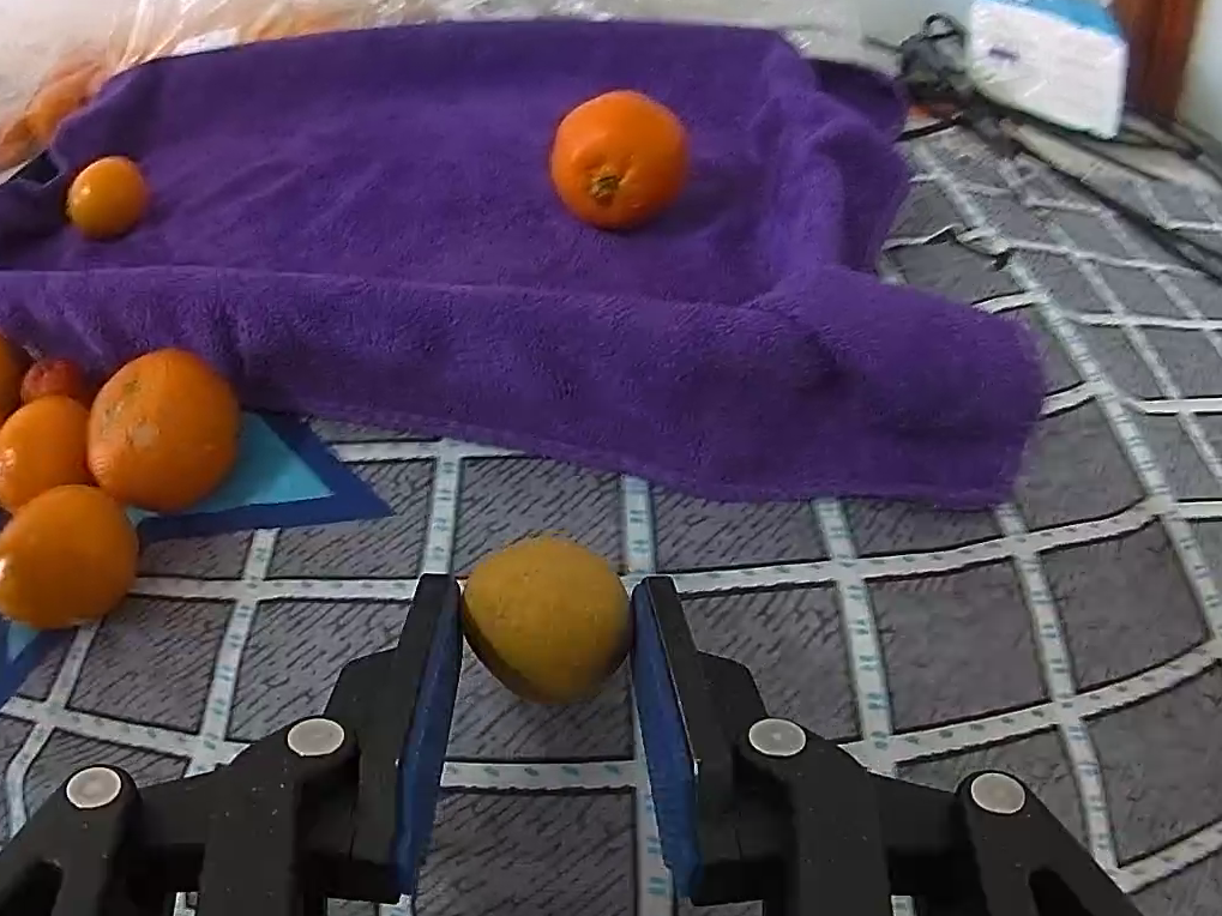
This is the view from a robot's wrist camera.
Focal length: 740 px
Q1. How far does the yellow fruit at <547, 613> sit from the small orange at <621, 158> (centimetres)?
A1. Straight line: 14.1 cm.

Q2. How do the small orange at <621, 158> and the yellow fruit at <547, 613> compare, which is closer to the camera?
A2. The yellow fruit is the nearer one.

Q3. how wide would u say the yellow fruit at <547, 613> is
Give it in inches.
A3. Around 1.1 in, I'd say.

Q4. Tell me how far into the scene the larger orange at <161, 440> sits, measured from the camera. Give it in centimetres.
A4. Looks like 15.1 cm.

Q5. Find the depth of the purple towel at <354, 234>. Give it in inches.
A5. The camera is 9.4 in from the purple towel at <354, 234>.

